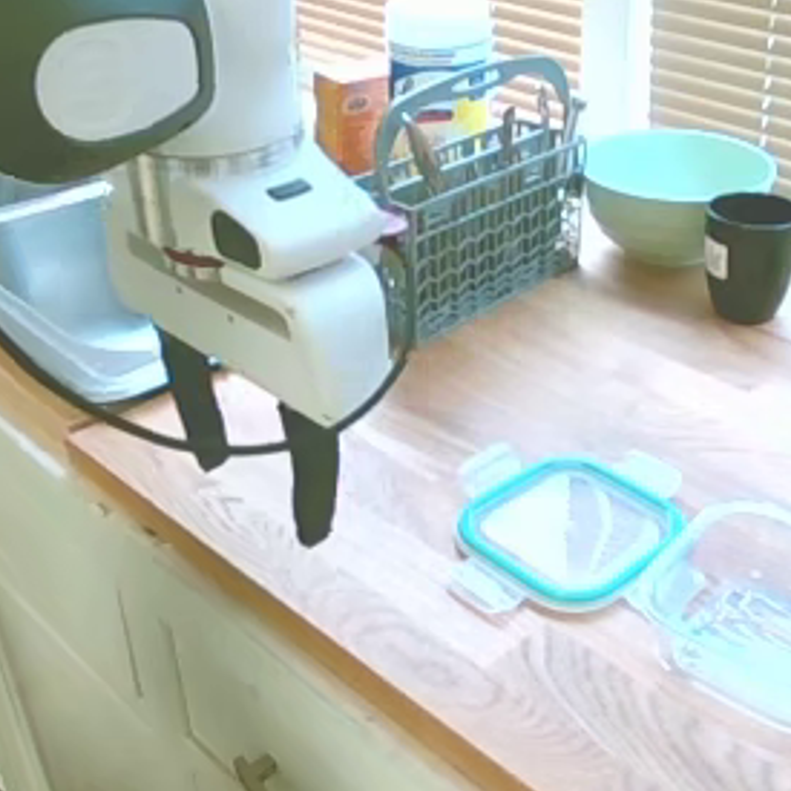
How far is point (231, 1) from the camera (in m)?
0.481
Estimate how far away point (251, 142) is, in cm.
51.4
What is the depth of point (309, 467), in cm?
59.6
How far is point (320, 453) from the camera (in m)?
0.598
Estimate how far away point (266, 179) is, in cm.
52.2
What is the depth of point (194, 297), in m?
0.588
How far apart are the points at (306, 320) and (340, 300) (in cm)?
1.9
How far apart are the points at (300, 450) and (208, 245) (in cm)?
12.1
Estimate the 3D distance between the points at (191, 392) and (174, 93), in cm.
23.3
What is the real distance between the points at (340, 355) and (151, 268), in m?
0.150
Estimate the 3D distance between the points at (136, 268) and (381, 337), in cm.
16.8
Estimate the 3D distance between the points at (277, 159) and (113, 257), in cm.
16.0
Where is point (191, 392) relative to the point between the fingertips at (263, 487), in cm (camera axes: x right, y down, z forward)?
-3.9, -5.5, -0.8
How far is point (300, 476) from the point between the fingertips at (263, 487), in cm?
6.9
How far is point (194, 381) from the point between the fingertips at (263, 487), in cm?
7.2
